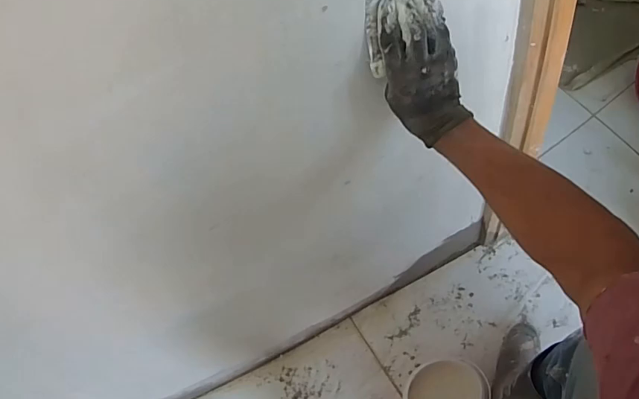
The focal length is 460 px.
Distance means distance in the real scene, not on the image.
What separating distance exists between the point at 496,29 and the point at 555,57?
0.147 m

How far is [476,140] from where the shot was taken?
49.4 centimetres

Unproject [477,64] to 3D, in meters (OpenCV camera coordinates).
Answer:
(0.227, -0.188, 0.609)

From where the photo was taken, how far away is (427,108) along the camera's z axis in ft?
1.633

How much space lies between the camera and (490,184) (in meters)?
0.470

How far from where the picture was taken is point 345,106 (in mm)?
554

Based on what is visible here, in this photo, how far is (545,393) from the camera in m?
0.593

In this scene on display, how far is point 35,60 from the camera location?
1.042 ft

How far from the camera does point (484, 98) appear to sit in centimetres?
68.4

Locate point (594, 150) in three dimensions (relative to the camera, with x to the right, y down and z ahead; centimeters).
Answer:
(82.8, -11.3, 120.5)

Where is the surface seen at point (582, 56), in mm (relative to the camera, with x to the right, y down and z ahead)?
(956, -478, 1401)

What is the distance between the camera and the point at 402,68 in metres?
0.478

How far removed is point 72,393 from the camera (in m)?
0.709
